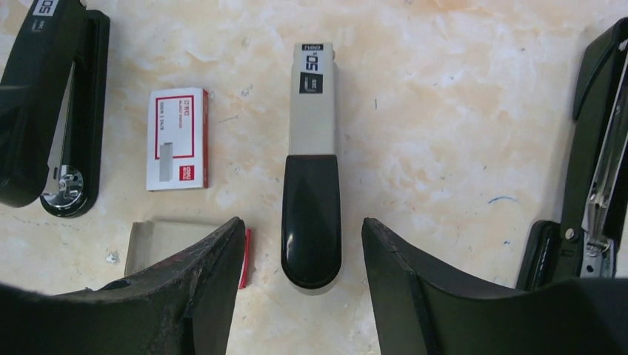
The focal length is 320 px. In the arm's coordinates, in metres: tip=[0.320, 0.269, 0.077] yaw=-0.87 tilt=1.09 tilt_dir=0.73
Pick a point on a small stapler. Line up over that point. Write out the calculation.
Small stapler: pixel (55, 70)
Going straight down, the gripper lands at: (305, 223)
Error right in the image: about -0.157 m
Error up in the image: about 0.095 m
Image right, in the arm's axes = (cos(yaw), sin(yaw)) = (cos(-0.87), sin(-0.87)) = (0.645, -0.764)
Image up, in the arm's axes = (-sin(yaw), cos(yaw)) = (0.764, 0.645)
Move = error right * image right + error up * image up = -0.157 * (0.645, -0.764) + 0.095 * (0.764, 0.645) = (-0.029, 0.181) m
Goal = tip + move = (0.320, 0.269) + (-0.029, 0.181) = (0.291, 0.450) m
Length of the move = sqrt((-0.029)^2 + 0.181^2) = 0.183 m
Lined up already (within 0.02 m)? 0.183 >= 0.02, so no
